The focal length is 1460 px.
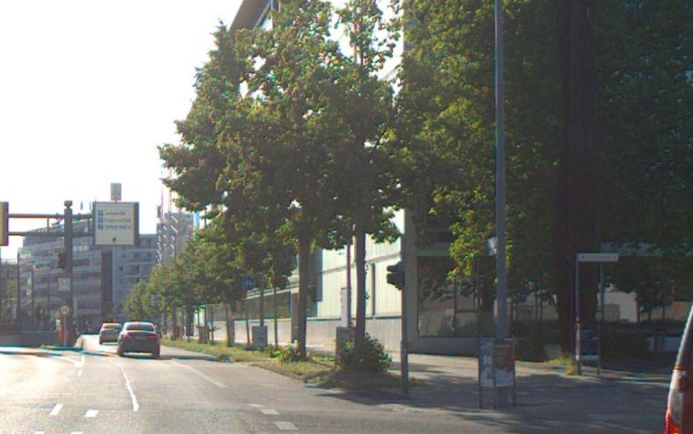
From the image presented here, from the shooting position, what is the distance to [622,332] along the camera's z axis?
52.4 m

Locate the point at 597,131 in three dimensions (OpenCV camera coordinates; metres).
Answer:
(7.85, -2.53, 47.40)

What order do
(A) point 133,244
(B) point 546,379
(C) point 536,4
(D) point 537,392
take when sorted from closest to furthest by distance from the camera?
(D) point 537,392
(B) point 546,379
(C) point 536,4
(A) point 133,244

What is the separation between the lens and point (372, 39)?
124ft

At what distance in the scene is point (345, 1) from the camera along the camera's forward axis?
37904 mm

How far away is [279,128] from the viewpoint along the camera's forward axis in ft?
124

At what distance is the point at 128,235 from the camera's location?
7877 cm

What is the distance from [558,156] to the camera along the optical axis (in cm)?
4733

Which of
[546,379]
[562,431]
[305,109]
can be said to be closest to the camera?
[562,431]

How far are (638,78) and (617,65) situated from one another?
1.58 metres

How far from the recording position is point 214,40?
47733 mm

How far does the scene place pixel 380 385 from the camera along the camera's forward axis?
3501 cm

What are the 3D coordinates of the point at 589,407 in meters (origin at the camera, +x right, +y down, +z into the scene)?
(4.23, 3.19, 26.05)

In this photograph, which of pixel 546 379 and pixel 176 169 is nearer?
pixel 546 379

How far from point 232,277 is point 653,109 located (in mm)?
26283

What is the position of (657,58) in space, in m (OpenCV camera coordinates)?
(9.84, -4.77, 48.47)

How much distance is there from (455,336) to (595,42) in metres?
13.0

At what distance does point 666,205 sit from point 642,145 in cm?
313

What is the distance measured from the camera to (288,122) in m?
37.7

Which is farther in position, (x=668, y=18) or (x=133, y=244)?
(x=133, y=244)

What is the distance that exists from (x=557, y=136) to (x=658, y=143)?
10.2 feet

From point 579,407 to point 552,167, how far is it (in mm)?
21939

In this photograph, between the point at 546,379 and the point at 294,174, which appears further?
the point at 294,174
